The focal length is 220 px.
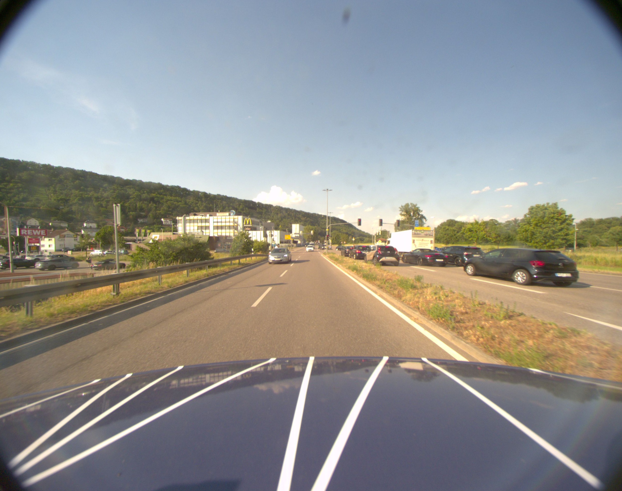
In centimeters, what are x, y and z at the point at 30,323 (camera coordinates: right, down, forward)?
(-600, 160, 464)

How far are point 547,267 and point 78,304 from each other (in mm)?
15681

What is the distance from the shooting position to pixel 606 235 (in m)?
60.1

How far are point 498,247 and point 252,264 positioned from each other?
59.1 m

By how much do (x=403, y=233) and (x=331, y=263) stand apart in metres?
13.2

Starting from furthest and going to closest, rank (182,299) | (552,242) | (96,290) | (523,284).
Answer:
(552,242)
(523,284)
(182,299)
(96,290)

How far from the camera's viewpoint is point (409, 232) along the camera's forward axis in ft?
83.0

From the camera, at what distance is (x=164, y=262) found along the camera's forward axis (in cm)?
1343

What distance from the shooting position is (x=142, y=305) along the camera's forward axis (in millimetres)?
6499

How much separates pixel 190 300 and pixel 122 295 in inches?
101

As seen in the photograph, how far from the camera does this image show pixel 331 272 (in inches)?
502

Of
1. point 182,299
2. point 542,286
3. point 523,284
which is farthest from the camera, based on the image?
point 542,286

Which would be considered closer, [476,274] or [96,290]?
[96,290]

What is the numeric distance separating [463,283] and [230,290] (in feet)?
31.2

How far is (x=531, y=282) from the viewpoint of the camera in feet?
26.2

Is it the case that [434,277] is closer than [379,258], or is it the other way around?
[434,277]

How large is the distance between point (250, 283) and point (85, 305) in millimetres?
5244

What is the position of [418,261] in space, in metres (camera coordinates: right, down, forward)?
(8.12, 1.05, 16.62)

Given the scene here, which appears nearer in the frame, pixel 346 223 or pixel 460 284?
pixel 460 284

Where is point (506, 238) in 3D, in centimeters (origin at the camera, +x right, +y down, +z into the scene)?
(7031, -323, 7886)

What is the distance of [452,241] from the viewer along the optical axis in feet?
256

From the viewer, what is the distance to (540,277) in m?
7.73

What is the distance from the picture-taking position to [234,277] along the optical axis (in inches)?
472
